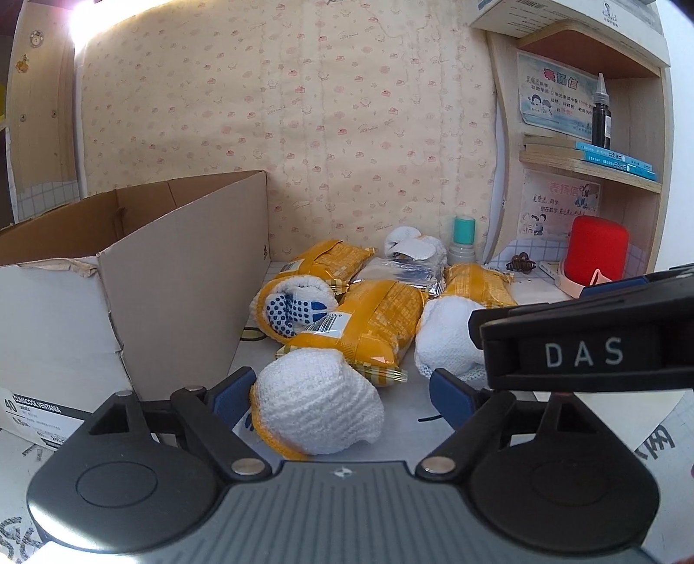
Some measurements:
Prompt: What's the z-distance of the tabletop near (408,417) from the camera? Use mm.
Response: 176

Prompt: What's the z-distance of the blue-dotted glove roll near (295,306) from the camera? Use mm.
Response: 222

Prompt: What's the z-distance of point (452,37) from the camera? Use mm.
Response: 275

